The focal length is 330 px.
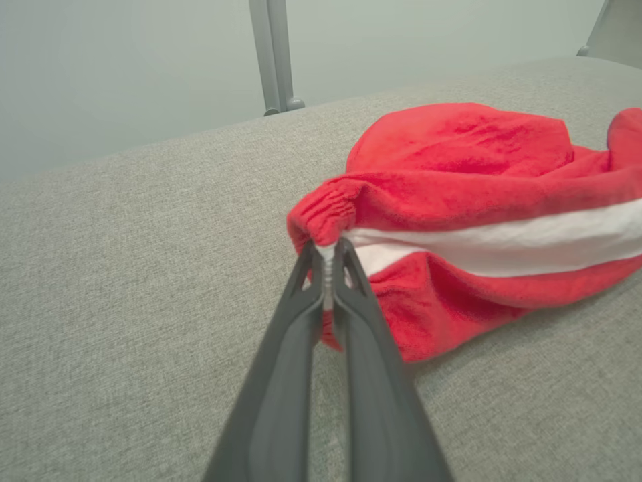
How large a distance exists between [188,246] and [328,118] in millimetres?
209

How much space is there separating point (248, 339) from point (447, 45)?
861 millimetres

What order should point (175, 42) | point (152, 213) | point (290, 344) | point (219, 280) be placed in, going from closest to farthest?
point (290, 344) < point (219, 280) < point (152, 213) < point (175, 42)

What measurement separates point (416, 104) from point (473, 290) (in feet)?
0.954

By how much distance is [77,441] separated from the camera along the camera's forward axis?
13.8 cm

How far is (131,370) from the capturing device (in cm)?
15.8

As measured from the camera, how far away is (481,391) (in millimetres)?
150

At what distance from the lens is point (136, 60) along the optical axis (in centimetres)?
51.8

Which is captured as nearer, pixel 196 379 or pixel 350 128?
pixel 196 379

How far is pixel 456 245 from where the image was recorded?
0.117m

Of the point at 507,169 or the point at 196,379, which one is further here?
the point at 507,169

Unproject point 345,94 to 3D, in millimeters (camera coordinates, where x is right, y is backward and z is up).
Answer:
(56, -734, 334)

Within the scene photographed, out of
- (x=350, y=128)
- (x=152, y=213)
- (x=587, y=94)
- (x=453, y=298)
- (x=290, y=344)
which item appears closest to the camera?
(x=290, y=344)

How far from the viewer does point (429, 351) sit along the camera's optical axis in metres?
0.117

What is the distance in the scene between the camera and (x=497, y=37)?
803mm

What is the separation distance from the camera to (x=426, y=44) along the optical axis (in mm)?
737

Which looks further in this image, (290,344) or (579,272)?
(579,272)

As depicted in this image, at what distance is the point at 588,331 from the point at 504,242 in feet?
0.315

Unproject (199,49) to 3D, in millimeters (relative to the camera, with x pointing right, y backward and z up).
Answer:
(-209, -548, 332)

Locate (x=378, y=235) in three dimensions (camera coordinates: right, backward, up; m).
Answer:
(0.019, -0.110, 0.002)

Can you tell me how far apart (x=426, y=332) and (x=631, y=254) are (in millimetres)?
119

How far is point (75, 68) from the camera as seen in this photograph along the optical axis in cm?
48.8
